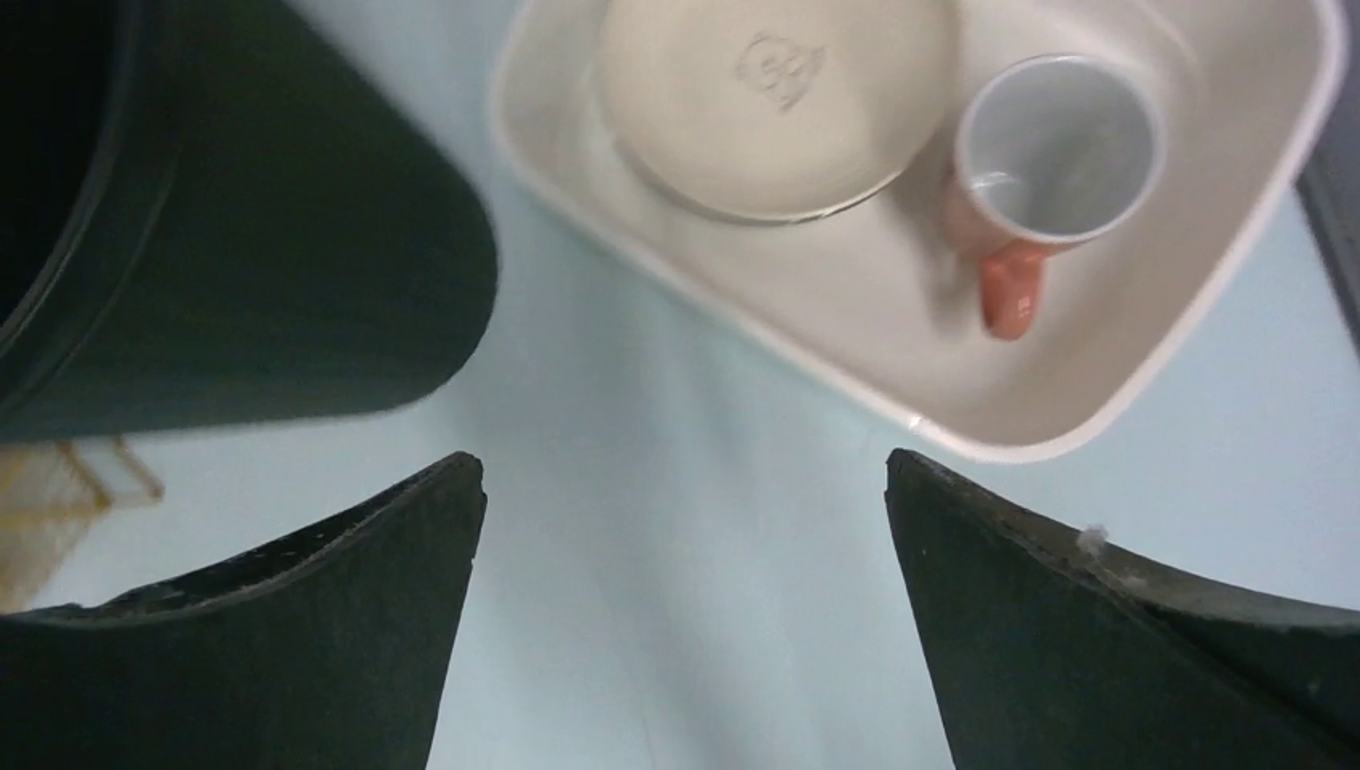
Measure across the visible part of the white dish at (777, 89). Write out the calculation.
True span ≈ 19.1 cm
Opposite edges: (605, 110), (947, 110)
Apparent span = 947 − 605 = 342 px
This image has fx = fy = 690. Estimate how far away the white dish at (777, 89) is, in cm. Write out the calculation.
Depth = focal length × true span / apparent span = 690 × 19.1 / 342 = 38.5 cm
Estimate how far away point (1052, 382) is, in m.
0.362
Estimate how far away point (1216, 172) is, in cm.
33.2
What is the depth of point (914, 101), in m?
0.394
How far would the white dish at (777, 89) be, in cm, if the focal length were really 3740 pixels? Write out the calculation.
Depth = focal length × true span / apparent span = 3740 × 19.1 / 342 = 208.9 cm
